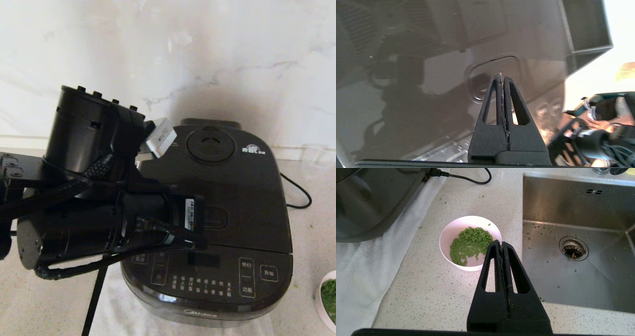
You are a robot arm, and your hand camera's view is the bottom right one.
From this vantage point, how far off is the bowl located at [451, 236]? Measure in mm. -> About 327 mm
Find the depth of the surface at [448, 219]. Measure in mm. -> About 383 mm
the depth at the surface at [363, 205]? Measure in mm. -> About 242 mm
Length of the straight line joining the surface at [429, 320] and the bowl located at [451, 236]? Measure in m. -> About 0.169 m
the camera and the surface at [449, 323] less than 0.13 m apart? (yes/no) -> No
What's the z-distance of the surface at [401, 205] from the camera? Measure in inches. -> About 12.8 in
